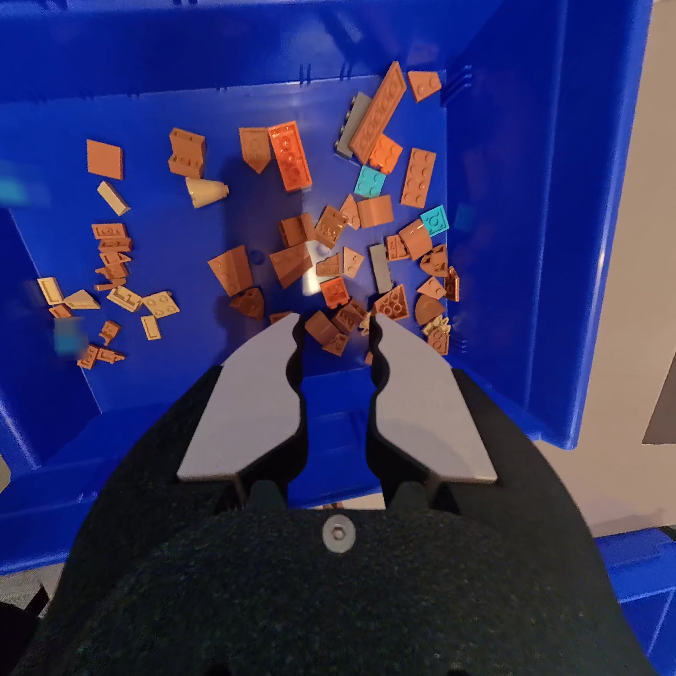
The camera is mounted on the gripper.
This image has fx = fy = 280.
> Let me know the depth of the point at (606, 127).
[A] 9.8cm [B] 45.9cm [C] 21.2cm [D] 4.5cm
A
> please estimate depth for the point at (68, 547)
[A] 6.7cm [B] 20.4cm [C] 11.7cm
C
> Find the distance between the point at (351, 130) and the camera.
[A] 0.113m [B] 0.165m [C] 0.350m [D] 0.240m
B
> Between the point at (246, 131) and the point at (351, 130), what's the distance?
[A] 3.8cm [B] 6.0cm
B
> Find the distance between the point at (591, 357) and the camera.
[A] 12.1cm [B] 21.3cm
A
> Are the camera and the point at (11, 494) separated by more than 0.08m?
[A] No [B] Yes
B
